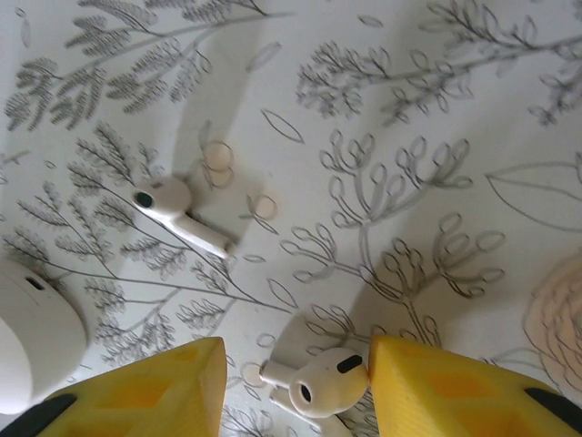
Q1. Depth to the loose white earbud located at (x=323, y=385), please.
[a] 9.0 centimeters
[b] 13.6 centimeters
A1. [a]

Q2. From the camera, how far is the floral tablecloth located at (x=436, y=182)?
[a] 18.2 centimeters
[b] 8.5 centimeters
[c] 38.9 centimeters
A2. [b]

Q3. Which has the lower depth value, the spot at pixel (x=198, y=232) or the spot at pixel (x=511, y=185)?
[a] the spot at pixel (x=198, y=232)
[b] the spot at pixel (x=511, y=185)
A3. [b]

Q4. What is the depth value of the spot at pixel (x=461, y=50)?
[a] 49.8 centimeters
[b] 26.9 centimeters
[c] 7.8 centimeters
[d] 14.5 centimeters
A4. [c]

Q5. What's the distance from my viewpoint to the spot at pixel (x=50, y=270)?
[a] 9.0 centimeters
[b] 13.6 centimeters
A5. [b]

